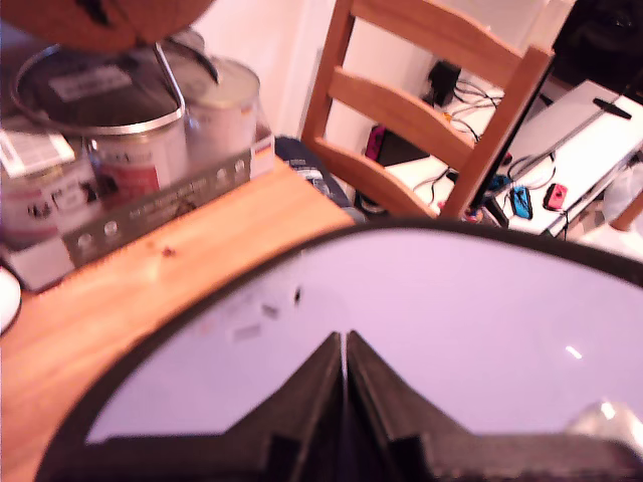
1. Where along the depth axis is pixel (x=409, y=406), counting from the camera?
The picture puts pixel (x=409, y=406) at a depth of 8.7 centimeters.
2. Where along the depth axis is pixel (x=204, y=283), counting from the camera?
The picture puts pixel (x=204, y=283) at a depth of 47.6 centimeters.
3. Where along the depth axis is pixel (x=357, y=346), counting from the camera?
The picture puts pixel (x=357, y=346) at a depth of 11.9 centimeters.
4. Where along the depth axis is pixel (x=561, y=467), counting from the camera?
The picture puts pixel (x=561, y=467) at a depth of 5.1 centimeters.
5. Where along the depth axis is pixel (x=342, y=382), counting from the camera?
The picture puts pixel (x=342, y=382) at a depth of 11.5 centimeters.
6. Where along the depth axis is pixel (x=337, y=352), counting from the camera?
The picture puts pixel (x=337, y=352) at a depth of 11.5 centimeters.
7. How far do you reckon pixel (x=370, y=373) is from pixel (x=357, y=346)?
A string stretched from pixel (x=370, y=373) to pixel (x=357, y=346) would measure 1.6 centimeters.
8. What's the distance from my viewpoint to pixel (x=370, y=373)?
By my estimate, pixel (x=370, y=373) is 10.3 centimeters from the camera.
